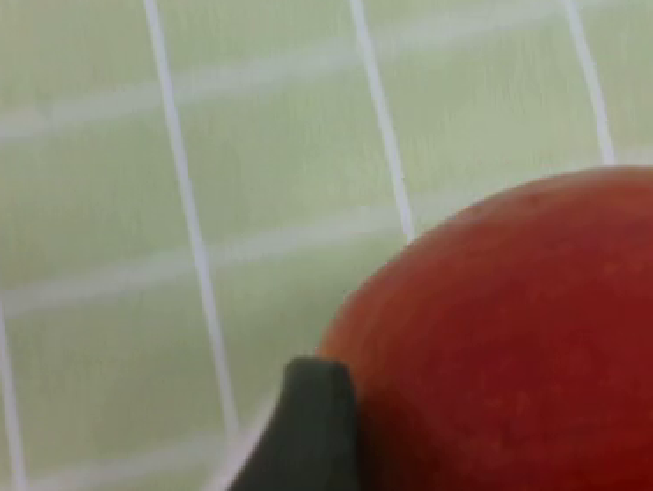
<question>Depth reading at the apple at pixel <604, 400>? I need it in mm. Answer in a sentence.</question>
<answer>The camera is 90 mm from the apple at pixel <604, 400>.</answer>
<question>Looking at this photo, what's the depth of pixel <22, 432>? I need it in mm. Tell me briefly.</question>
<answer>Somewhere near 240 mm.</answer>
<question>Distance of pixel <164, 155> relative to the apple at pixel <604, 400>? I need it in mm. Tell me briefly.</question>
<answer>Roughly 176 mm in a straight line.</answer>
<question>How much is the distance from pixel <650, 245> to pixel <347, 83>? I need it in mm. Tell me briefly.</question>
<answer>About 161 mm, straight-line.</answer>
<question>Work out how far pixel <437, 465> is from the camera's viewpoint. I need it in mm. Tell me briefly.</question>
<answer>94 mm from the camera.</answer>
